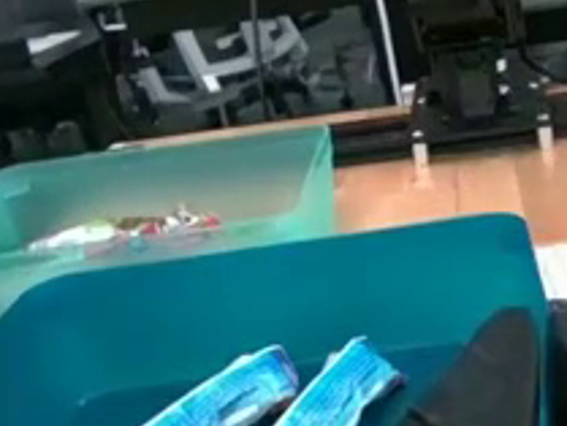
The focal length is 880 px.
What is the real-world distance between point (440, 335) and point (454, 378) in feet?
1.308

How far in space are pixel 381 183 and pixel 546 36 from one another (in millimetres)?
415

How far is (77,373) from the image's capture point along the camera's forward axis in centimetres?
48.9

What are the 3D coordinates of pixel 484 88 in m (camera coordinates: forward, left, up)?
(0.742, -0.174, 0.108)

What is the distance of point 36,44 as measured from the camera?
7.268ft

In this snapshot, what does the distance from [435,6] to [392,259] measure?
0.231m

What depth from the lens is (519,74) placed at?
74.4cm

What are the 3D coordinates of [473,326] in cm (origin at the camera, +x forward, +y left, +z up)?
(46.4, -10.3, -6.1)

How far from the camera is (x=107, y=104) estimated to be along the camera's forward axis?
238.1cm

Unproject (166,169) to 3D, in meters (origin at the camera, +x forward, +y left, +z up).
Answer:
(0.729, 0.088, 0.035)

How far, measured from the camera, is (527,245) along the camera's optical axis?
0.434m

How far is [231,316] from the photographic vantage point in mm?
484

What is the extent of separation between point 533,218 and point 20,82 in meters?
1.737

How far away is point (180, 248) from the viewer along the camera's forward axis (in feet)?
1.718

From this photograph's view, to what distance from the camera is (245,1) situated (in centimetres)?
114.0

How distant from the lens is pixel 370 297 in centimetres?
46.8
